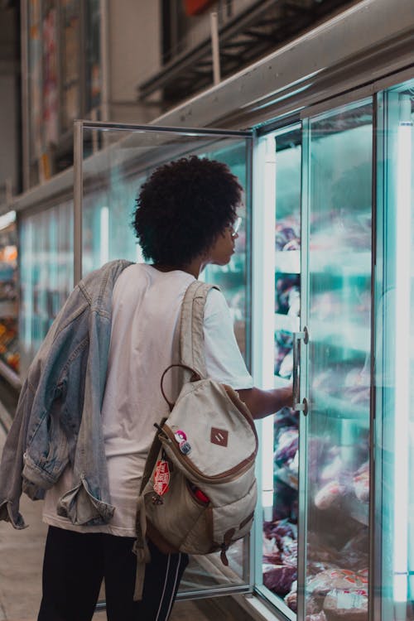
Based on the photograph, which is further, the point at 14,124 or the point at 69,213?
the point at 14,124

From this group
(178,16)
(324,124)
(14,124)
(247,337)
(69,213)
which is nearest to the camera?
(324,124)

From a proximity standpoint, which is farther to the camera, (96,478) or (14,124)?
(14,124)

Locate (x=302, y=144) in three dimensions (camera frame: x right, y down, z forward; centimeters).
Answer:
(30, -53, 267)

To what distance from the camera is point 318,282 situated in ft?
8.89

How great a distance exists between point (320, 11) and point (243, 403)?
5633 mm

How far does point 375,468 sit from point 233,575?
1.27 metres

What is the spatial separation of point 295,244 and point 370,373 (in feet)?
4.28

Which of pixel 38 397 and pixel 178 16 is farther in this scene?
pixel 178 16

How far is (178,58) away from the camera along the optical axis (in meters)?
8.59

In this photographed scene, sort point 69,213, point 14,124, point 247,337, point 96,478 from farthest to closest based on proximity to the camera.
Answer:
point 14,124 > point 69,213 > point 247,337 > point 96,478

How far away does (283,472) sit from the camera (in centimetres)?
384

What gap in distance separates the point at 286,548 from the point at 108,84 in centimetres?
724

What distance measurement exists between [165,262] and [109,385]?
1.08 ft

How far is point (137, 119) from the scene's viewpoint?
10234 mm

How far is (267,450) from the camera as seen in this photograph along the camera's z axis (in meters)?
3.18

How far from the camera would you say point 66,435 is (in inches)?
80.0

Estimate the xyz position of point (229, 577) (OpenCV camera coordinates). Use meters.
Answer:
(0.09, 1.05, 3.30)

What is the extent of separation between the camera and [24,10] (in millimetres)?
12664

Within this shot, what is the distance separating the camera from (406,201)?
2234mm

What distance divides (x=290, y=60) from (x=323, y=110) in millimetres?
216

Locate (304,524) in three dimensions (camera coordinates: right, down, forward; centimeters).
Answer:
(32, 70, 275)

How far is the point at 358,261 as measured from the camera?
2646mm
